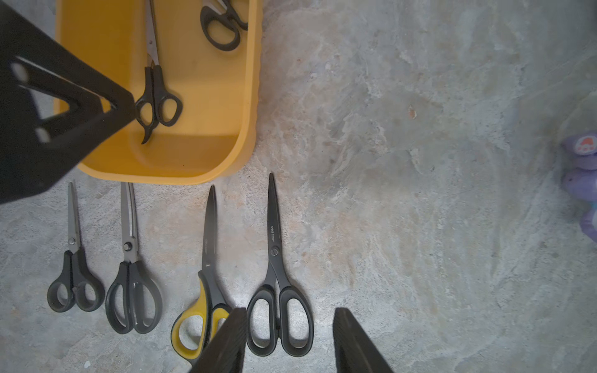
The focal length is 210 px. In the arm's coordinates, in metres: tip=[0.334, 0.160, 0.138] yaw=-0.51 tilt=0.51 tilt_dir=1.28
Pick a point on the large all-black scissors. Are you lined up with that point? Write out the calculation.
Large all-black scissors: at (276, 273)
Spot straight below the gripper: (304, 253)
Error right in the image ≈ -0.028 m
Error up in the image ≈ -0.019 m
Image right, in the arm's axes = (cos(yaw), sin(yaw)) = (cos(-0.51), sin(-0.51)) = (0.873, -0.488)
Image up, in the arm's axes = (-sin(yaw), cos(yaw)) = (0.488, 0.873)
Move = error right * image right + error up * image up = -0.028 * (0.873, -0.488) + (-0.019) * (0.488, 0.873) = (-0.034, -0.003) m
Target = tip + move = (0.334, 0.160) + (-0.034, -0.003) = (0.300, 0.157) m
Length of the move = sqrt((-0.034)^2 + (-0.003)^2) = 0.034 m
Lined up (within 0.02 m)? 0.034 >= 0.02, so no
